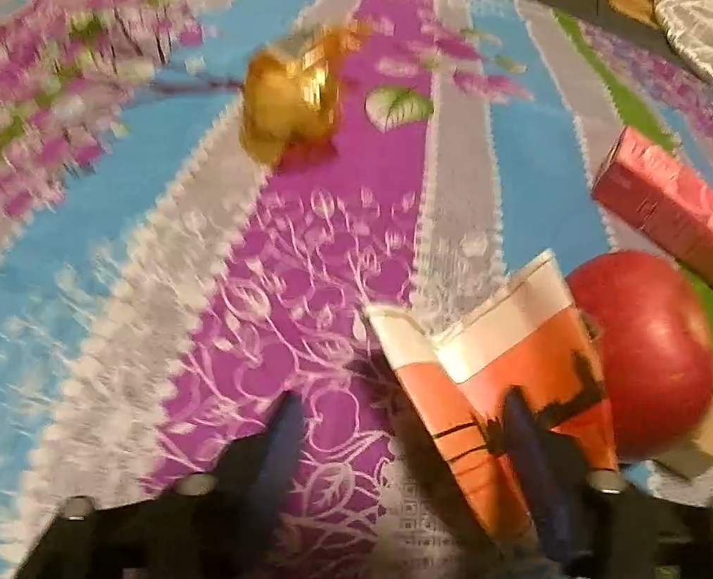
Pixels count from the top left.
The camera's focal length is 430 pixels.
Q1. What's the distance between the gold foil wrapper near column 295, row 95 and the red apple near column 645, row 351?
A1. 19.0 cm

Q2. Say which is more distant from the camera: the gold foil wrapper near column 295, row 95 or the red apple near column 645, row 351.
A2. the gold foil wrapper

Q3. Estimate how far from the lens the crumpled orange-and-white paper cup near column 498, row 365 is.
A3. 13.4 cm

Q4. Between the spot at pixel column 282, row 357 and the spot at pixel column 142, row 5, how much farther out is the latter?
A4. 15.2 cm

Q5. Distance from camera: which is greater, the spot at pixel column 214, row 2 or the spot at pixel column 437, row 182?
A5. the spot at pixel column 214, row 2

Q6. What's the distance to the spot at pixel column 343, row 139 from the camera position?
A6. 22.4 cm

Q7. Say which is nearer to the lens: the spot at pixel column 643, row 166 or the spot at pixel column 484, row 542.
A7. the spot at pixel column 484, row 542

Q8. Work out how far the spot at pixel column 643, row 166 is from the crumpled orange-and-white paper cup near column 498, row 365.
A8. 18.9 cm

